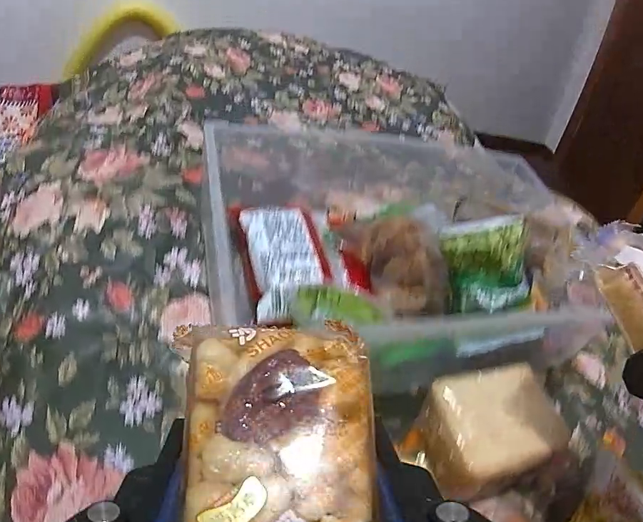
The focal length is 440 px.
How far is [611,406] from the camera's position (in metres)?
0.266

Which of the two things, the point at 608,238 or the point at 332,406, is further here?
the point at 608,238

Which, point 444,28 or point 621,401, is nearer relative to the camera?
point 621,401

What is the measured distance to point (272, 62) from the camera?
0.682m

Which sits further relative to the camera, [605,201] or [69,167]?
[605,201]

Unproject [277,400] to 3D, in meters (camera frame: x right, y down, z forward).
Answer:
(-0.010, 0.033, 0.101)

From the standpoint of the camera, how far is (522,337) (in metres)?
0.225

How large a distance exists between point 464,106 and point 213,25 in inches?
47.78

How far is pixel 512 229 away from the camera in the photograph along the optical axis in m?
0.233

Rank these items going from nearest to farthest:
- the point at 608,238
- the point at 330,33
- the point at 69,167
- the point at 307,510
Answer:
the point at 307,510 < the point at 608,238 < the point at 69,167 < the point at 330,33

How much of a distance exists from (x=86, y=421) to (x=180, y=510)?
0.446 ft

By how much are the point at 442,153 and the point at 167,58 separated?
1.556ft

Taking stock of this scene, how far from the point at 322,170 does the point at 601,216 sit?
7.009 feet

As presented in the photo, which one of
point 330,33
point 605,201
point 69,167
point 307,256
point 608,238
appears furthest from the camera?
point 605,201

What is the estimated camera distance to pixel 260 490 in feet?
0.281

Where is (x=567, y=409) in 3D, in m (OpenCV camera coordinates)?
(0.172, 0.095, 0.255)

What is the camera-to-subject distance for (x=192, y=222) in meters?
0.304

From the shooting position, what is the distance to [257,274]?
0.247 meters

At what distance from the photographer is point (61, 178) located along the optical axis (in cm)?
31.6

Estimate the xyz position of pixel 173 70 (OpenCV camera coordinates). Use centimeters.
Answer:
(-20.1, -27.8, 55.8)

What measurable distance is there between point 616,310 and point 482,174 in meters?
0.208

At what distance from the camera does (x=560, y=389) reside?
0.270 m

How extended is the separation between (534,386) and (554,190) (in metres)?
2.182
